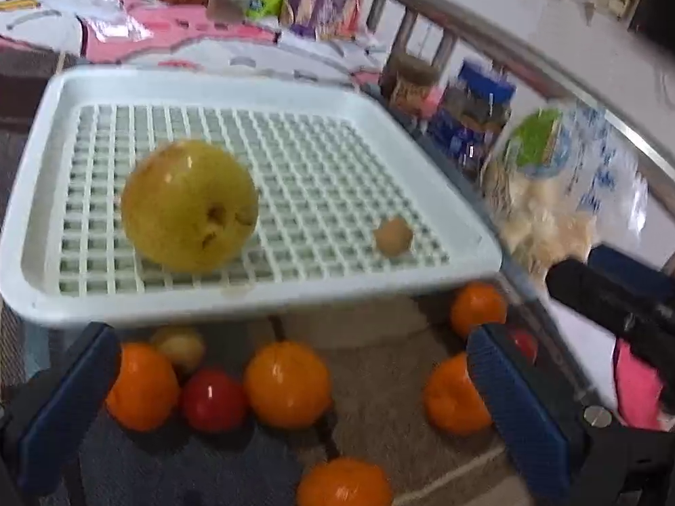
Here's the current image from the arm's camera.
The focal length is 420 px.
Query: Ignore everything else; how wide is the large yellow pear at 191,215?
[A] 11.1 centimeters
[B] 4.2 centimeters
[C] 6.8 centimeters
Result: [C] 6.8 centimeters
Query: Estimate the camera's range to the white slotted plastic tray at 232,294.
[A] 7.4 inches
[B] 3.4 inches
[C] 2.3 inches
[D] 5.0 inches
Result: [A] 7.4 inches
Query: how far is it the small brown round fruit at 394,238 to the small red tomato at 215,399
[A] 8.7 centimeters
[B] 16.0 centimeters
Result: [B] 16.0 centimeters
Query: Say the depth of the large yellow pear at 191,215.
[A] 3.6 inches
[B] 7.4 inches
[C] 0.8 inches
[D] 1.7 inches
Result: [B] 7.4 inches
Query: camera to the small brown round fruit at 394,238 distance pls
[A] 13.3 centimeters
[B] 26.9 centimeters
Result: [B] 26.9 centimeters
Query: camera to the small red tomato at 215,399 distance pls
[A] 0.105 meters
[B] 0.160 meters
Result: [B] 0.160 meters
